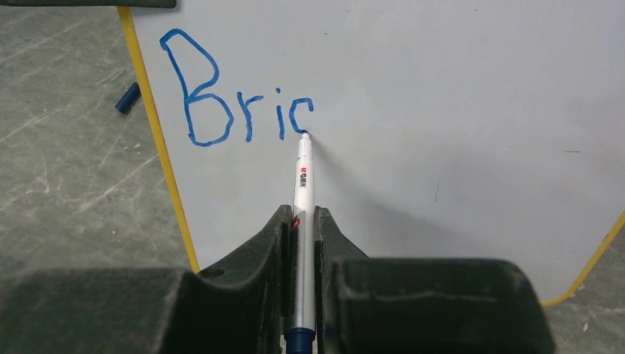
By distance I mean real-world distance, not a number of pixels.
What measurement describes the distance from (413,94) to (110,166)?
35.2cm

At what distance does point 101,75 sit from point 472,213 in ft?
1.503

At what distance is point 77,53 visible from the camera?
1.365 ft

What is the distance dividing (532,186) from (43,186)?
0.487 metres

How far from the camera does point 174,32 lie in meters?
0.174

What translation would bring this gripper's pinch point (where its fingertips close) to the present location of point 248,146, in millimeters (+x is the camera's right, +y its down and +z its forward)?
(-40, -38, 62)

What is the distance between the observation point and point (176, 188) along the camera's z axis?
23.0 cm

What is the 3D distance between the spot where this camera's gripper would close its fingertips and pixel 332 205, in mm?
90

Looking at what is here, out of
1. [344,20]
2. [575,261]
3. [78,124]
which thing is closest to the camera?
[344,20]

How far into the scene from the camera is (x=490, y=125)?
0.669 ft

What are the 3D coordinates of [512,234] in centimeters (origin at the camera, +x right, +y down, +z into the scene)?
(15.7, 4.8, 25.6)

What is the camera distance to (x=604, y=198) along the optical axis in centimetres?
23.7

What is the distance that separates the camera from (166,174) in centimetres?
22.3

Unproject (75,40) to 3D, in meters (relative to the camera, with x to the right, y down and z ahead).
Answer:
(-0.325, -0.181, 0.422)

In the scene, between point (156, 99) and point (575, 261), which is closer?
point (156, 99)

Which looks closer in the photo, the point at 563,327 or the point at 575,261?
the point at 575,261

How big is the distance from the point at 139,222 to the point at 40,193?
4.77 inches

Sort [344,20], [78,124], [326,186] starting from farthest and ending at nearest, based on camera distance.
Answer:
[78,124] → [326,186] → [344,20]

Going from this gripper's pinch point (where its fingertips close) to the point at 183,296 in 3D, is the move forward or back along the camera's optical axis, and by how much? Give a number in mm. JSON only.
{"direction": "back", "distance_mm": 109}

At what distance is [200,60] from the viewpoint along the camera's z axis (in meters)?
0.182

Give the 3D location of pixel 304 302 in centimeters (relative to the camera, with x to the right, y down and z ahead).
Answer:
(-0.5, 4.1, 10.5)

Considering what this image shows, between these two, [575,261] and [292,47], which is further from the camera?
[575,261]

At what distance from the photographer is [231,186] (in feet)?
0.748

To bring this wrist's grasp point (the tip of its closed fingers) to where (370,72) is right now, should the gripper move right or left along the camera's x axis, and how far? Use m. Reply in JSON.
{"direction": "right", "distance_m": 0.036}

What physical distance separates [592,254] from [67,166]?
54.2 centimetres

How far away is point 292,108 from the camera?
198mm

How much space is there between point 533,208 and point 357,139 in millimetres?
150
